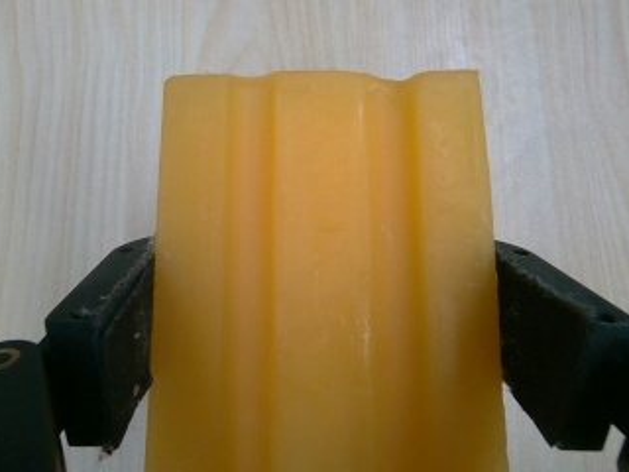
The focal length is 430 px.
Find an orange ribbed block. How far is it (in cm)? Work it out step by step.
Position in the image: (327, 370)
Edges: (158, 271), (494, 271)
Apparent size = 494 - 158 = 336 px
Real size: about 6.3 cm
Distance from the camera = focal length * real size / apparent size = 430 * 6.3 / 336 = 8.1 cm
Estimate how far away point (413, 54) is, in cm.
19.3
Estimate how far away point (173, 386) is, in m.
0.078
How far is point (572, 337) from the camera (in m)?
0.067
